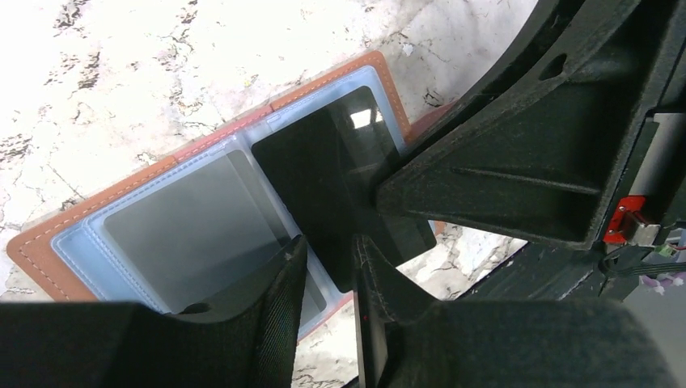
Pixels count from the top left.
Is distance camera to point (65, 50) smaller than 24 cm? Yep.
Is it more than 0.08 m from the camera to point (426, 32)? Yep.
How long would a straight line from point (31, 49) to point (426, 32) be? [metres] Looks like 0.159 m.
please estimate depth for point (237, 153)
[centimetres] It's roughly 14.1 cm from the lens.
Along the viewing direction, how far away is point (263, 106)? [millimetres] The depth is 145 mm.
